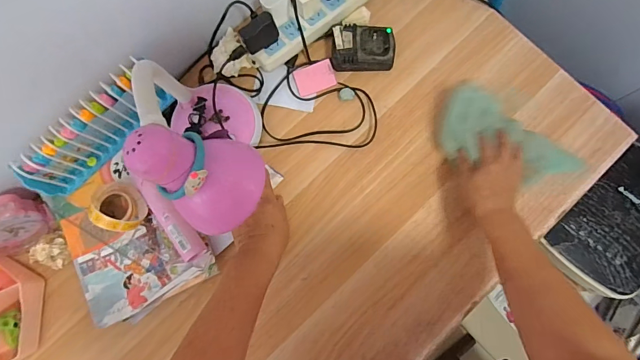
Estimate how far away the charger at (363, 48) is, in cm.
60.7
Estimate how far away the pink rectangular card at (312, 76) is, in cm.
61.3
